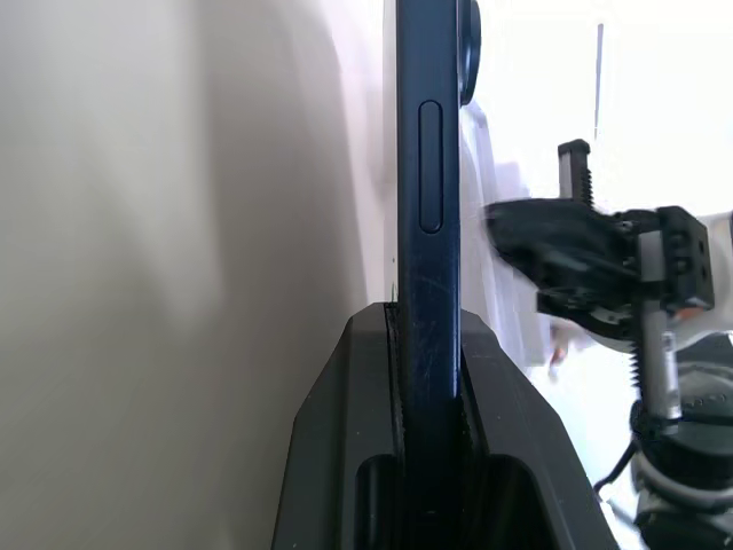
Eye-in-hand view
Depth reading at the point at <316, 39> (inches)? Around 6.9 in.
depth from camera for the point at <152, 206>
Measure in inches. Around 3.7 in.
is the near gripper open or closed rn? It's closed on a slim, dark blue object.
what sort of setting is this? A brightly lit robot workspace with pale surfaces and a second robot arm on the right.
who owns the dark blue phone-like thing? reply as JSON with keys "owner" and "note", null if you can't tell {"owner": null, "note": "can't tell who owns it from the photo"}
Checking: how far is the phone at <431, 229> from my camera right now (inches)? Around 2.6 in.
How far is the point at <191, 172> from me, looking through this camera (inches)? Around 4.1 in.
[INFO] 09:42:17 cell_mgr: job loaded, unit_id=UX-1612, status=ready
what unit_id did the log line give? UX-1612
